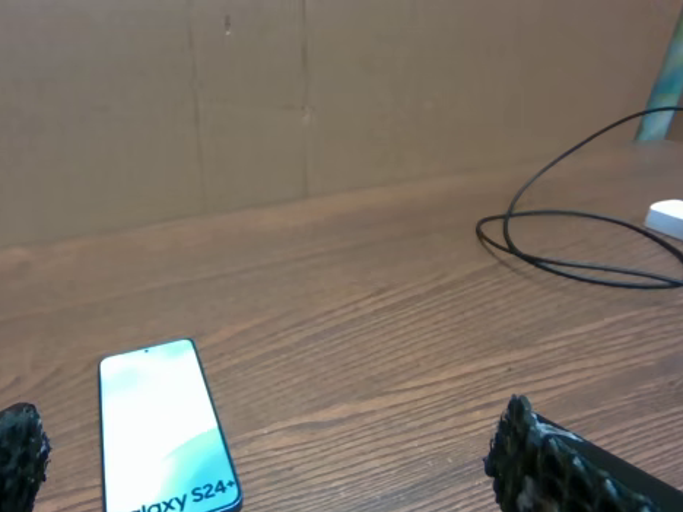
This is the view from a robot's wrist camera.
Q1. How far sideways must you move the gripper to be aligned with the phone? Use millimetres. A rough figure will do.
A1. About 64 millimetres left, I think.

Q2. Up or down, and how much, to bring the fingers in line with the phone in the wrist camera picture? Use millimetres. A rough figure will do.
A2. The phone is 159 millimetres down.

